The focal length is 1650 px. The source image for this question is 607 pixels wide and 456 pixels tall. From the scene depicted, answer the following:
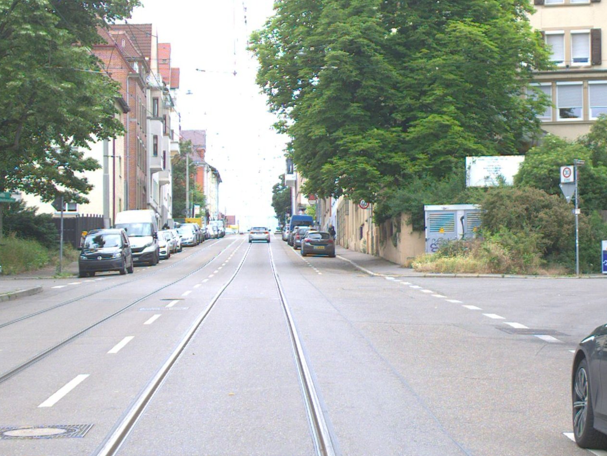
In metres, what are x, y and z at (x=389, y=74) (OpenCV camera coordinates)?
(3.72, -6.57, 71.18)

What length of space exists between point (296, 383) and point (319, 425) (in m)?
3.20

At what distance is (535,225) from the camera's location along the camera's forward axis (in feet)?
206

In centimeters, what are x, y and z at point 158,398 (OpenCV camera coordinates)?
(-127, 148, 1444)

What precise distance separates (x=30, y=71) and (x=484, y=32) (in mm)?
23543

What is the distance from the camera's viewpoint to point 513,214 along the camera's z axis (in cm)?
6269

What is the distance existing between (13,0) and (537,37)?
2252cm

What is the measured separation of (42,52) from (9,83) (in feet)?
5.28

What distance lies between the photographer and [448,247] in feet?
215

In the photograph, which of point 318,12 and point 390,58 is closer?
point 390,58

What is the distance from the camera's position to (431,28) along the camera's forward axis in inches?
2831

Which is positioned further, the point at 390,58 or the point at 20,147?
the point at 390,58

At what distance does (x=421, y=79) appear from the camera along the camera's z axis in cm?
7136

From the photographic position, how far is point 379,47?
2779 inches

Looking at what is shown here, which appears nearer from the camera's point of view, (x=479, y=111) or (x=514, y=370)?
(x=514, y=370)

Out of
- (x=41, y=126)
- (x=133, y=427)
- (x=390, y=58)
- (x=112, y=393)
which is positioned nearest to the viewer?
(x=133, y=427)

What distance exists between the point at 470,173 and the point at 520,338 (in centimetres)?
4360

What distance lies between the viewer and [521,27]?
71689 mm

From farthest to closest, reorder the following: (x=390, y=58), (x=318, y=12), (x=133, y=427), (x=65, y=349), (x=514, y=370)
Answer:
(x=318, y=12) → (x=390, y=58) → (x=65, y=349) → (x=514, y=370) → (x=133, y=427)

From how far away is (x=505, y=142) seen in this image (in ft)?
238

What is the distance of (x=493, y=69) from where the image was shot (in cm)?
7121

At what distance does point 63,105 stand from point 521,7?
92.4 feet

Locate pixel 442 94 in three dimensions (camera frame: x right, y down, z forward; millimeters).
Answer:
(5911, -5635, 70518)
